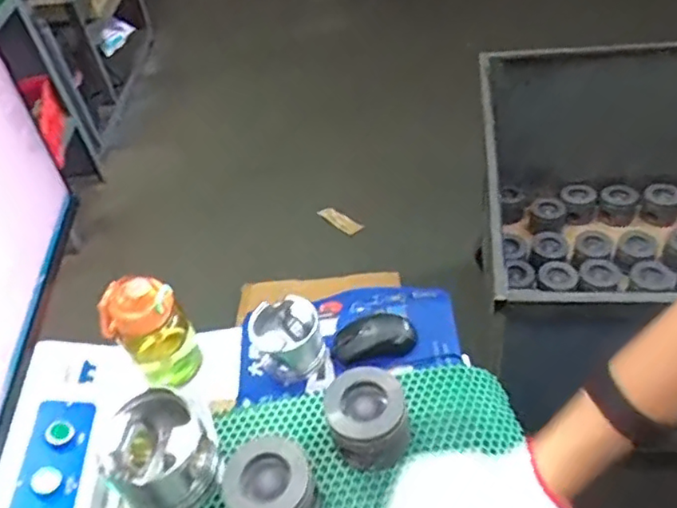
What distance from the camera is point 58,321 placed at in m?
2.278

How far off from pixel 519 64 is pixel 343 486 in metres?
1.242

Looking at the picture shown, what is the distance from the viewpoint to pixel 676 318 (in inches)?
17.25

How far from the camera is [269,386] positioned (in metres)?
0.816

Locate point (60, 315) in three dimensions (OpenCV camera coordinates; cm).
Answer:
(-104.9, 23.0, 228.3)

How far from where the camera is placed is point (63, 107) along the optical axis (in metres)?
2.264

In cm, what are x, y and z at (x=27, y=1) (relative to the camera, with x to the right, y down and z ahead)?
(-105.0, -85.1, 203.8)

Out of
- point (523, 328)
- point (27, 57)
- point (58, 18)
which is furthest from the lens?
point (58, 18)

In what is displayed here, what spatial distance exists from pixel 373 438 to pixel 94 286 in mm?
2090

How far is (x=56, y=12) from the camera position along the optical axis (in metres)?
2.333

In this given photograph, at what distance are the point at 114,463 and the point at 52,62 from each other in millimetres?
1929

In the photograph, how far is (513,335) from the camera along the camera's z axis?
1.006 metres

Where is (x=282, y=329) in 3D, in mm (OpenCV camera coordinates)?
(-77, 104, 830)

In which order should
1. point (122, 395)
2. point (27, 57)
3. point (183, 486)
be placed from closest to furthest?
point (183, 486), point (122, 395), point (27, 57)

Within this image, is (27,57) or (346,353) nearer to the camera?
(346,353)

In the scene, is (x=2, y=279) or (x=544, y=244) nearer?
(x=2, y=279)

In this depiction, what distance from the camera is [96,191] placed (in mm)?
2552

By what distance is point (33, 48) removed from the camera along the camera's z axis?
2091 millimetres

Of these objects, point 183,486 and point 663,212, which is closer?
point 183,486

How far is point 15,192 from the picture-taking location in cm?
62.9

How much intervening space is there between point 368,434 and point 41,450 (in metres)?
0.394

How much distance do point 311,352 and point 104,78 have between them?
2.314 metres

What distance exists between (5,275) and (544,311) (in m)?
0.752
